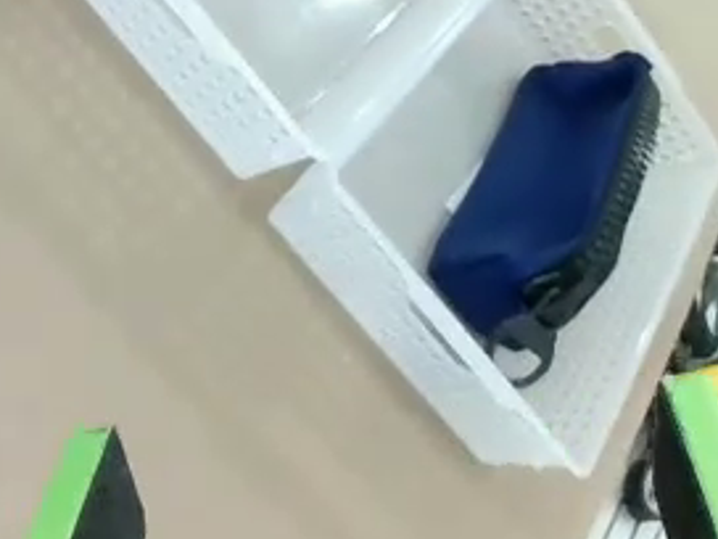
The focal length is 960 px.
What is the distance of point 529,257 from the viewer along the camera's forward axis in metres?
0.498

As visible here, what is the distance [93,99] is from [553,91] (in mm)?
305

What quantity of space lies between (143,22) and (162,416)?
0.184 m

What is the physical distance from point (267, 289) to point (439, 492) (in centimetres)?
15.0

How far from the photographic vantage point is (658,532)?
33.09 inches

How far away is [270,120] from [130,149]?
75 millimetres

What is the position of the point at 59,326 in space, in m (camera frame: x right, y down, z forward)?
(-0.131, 0.027, 0.408)

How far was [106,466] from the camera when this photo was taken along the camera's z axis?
0.427 ft

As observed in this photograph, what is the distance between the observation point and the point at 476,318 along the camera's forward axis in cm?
51.8

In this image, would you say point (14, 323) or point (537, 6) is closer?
point (14, 323)

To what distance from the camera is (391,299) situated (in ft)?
1.534

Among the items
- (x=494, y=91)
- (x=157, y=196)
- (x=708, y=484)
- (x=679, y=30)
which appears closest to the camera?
(x=708, y=484)

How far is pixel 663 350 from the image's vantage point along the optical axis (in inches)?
26.51

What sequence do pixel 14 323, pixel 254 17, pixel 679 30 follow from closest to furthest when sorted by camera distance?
pixel 14 323 < pixel 254 17 < pixel 679 30

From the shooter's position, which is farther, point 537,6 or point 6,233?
point 537,6

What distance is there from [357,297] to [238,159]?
0.092 metres

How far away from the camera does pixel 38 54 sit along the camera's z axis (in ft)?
1.402

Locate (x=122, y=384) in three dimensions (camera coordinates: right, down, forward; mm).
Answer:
(-105, 53, 421)

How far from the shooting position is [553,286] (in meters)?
0.490

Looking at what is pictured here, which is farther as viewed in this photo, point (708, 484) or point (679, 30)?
point (679, 30)

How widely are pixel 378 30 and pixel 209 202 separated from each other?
0.167 meters

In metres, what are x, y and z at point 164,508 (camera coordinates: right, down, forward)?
(-0.086, 0.110, 0.420)

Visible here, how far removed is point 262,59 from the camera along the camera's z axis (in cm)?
50.5
